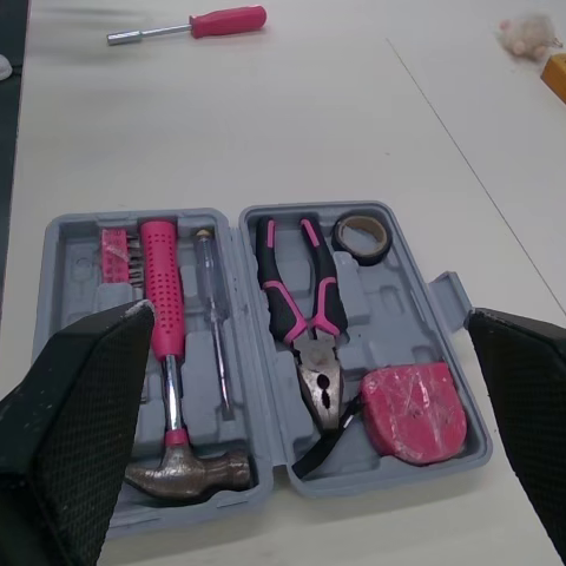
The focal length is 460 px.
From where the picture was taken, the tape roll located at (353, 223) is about 13.6 inches away.
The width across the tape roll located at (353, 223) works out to 1.7 inches.
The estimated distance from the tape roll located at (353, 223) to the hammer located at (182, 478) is 8.4 inches.
